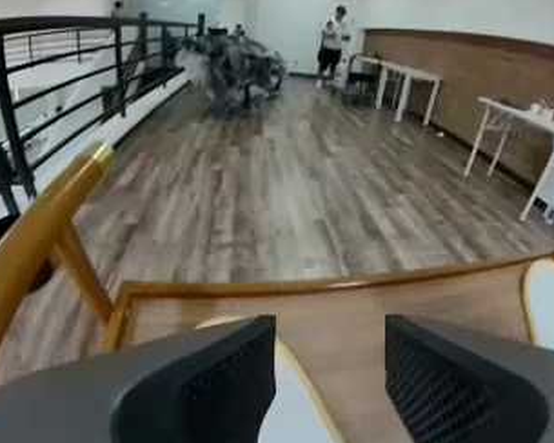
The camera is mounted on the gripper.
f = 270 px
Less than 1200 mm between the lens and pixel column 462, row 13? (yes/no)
No
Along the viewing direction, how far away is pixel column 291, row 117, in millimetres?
3097 mm
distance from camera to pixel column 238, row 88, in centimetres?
273 cm
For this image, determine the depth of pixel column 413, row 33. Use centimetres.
345 cm
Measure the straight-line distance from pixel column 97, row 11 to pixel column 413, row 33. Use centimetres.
641 cm
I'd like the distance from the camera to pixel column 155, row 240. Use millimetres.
1295 mm
